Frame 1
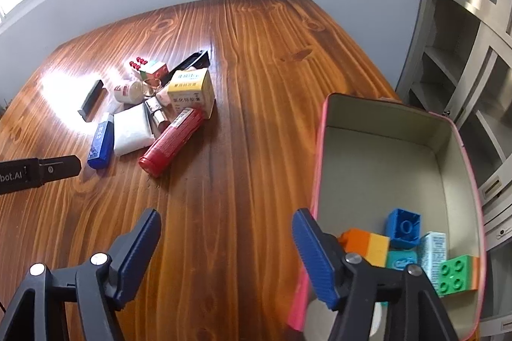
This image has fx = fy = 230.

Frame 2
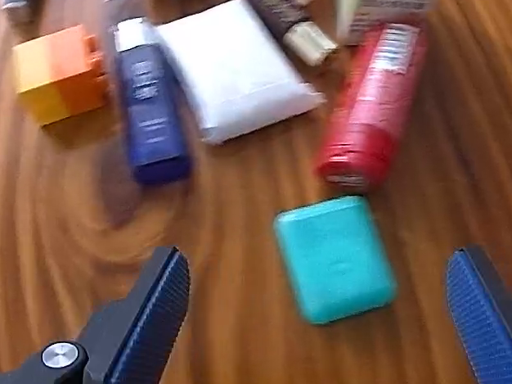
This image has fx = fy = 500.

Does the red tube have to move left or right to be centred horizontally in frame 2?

Left.

